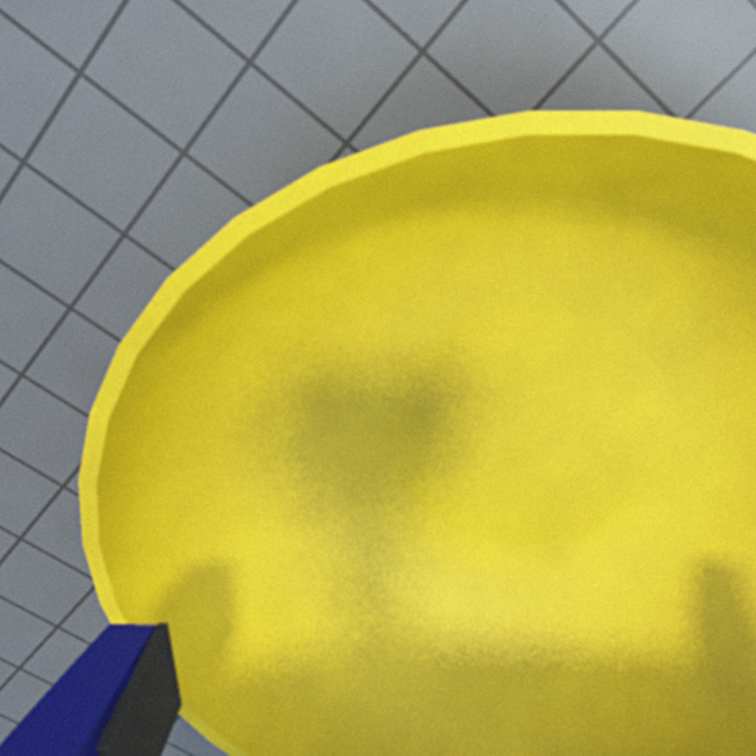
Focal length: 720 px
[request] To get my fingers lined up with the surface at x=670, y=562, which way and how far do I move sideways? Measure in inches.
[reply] right 1.7 inches
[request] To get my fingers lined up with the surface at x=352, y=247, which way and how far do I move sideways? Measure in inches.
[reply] left 1.2 inches
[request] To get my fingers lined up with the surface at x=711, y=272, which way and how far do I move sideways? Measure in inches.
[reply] right 1.6 inches
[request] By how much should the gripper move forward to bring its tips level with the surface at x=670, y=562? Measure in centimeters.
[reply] approximately 6.5 centimeters
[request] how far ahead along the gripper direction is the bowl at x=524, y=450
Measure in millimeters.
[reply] approximately 67 millimeters
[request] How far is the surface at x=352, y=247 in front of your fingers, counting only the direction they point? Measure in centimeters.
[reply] approximately 5.1 centimeters
